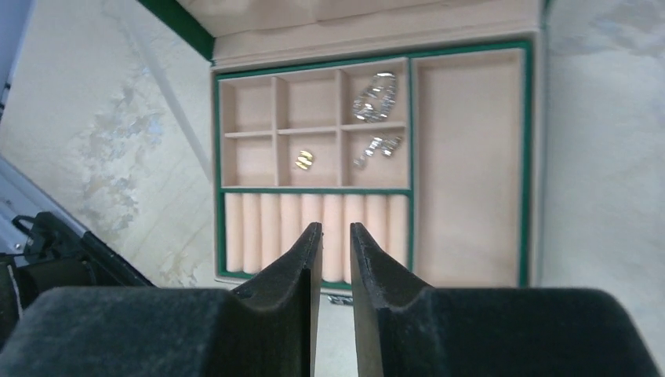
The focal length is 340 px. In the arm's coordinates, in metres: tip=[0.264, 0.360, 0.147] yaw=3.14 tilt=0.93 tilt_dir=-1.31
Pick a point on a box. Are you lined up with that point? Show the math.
Box: at (444, 198)
Spot straight below the gripper: (377, 215)
Gap right in the picture: about 0.042 m
Gap up in the picture: about 0.011 m
Picture right, in the arm's axes = (cos(yaw), sin(yaw)) = (cos(3.14), sin(3.14)) = (-1.000, 0.002)
Picture up, in the arm's axes = (-sin(yaw), cos(yaw)) = (-0.002, -1.000)
Move = gap right * picture right + gap up * picture up = 0.042 * (-1.000, 0.002) + 0.011 * (-0.002, -1.000) = (-0.042, -0.011) m
Goal = tip + move = (0.264, 0.360) + (-0.042, -0.011) = (0.222, 0.349) m
Distance to move = sqrt((-0.042)^2 + (-0.011)^2) = 0.043 m
Lined up (within 0.02 m)? 0.043 >= 0.02, so no
